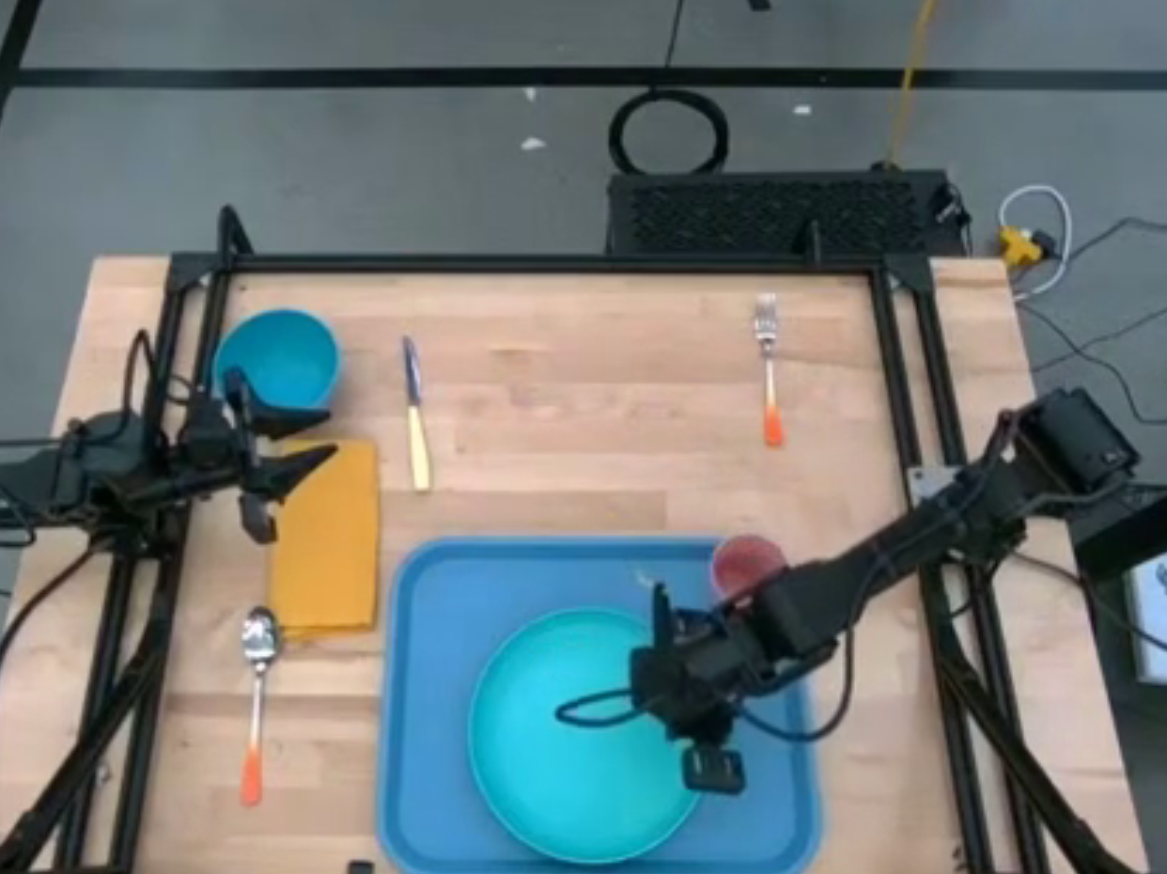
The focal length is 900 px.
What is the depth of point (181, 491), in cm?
86.8
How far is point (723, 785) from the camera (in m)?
0.782
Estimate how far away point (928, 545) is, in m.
0.672
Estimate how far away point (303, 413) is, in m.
0.901
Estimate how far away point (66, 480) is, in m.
0.852
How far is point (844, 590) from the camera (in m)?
0.703
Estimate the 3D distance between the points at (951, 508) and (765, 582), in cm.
15.7
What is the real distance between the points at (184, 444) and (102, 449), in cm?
9.1
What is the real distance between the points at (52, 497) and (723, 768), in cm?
66.6
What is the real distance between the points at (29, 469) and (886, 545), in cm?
77.7
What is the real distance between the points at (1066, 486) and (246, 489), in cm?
69.0
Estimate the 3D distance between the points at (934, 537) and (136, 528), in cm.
75.2
